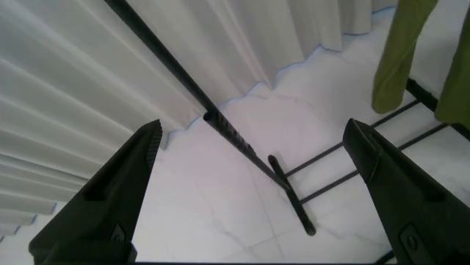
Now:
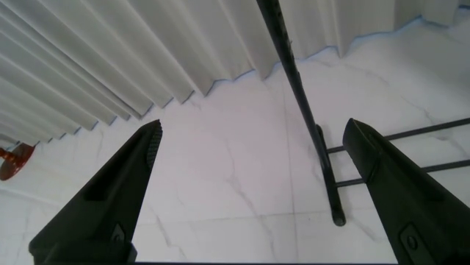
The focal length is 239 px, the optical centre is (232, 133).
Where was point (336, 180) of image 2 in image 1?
[299, 198]
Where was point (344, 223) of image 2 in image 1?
[314, 232]
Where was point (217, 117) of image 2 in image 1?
[182, 167]
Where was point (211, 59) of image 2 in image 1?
[161, 117]
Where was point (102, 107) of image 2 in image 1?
[60, 188]
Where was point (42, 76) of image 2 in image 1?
out of view
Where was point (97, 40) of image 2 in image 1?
[43, 133]
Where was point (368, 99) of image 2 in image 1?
[302, 122]
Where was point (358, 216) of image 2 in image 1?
[324, 222]
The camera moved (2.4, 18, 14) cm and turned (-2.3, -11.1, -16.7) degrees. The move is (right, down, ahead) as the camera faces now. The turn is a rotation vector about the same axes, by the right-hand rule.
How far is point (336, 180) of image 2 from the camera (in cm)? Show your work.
Match in image 1: (299, 198)
Lens distortion: small
Without the rotation = (299, 198) rotated by (2.3, 11.1, 16.7) degrees = (328, 216)
Parallax in y = 216 - 180 = 36 px
Pixels from centre = 216 - 133 = 83 px
Depth = (focal length × move down - pixels from centre × move ahead) / parallax = (239 × 18 - 83 × 14) / 36 = (4302 - 1162) / 36 = 3140 / 36 = 87.2 cm
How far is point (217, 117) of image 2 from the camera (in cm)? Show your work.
Match in image 1: (182, 167)
Lens distortion: small
Without the rotation = (182, 167) rotated by (2.3, 11.1, 16.7) degrees = (222, 148)
Parallax in y = 148 - 117 = 31 px
Pixels from centre = 148 - 133 = 15 px
Depth = (focal length × move down - pixels from centre × move ahead) / parallax = (239 × 18 - 15 × 14) / 31 = (4302 - 210) / 31 = 4092 / 31 = 132.0 cm
